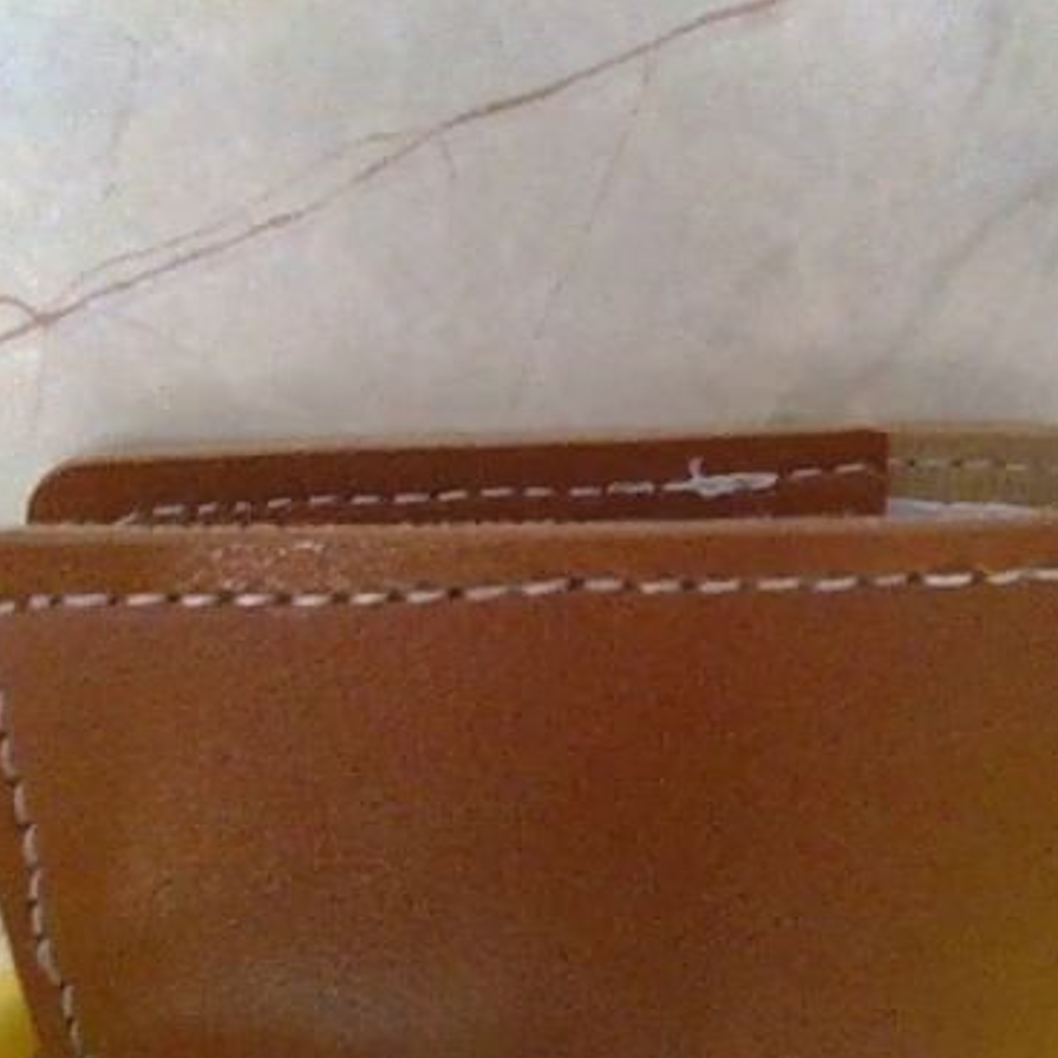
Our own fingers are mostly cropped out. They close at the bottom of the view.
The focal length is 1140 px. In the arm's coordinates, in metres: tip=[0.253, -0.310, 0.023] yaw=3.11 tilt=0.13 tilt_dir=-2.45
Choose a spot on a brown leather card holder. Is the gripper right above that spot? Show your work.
Brown leather card holder: at (560, 857)
Going straight down, the gripper lands at: (607, 1026)
Error right in the image ≈ -0.005 m
Error up in the image ≈ 0.029 m
Image right, in the arm's axes = (cos(yaw), sin(yaw)) = (cos(3.11), sin(3.11)) = (-1.000, 0.032)
Image up, in the arm's axes = (-sin(yaw), cos(yaw)) = (-0.032, -1.000)
Move = error right × image right + error up × image up = -0.005 × (-1.000, 0.032) + 0.029 × (-0.032, -1.000) = (0.004, -0.029) m
New position = tip + move = (0.253, -0.310) + (0.004, -0.029) = (0.257, -0.339) m
Length of the move = √(0.004² + (-0.029)²) = 0.029 m
Lined up (within 0.02 m)? 0.029 ≥ 0.02, so no
